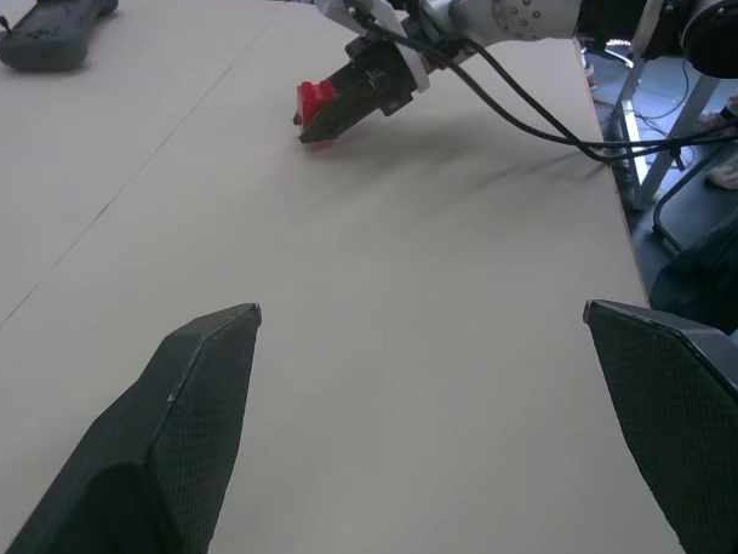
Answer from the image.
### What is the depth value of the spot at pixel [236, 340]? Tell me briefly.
Roughly 0.088 metres.

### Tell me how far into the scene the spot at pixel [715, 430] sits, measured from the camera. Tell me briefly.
It's roughly 0.065 metres from the lens.

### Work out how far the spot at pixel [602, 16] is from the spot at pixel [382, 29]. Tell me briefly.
Estimated: 0.157 metres.

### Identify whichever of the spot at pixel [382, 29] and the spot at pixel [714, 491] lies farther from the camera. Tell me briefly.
The spot at pixel [382, 29] is farther.

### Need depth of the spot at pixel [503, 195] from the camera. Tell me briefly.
0.381 metres.

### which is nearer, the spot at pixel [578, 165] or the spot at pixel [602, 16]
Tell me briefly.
The spot at pixel [602, 16], by the look of it.

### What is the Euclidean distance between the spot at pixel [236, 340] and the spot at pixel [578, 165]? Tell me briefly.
I'd say 0.391 metres.

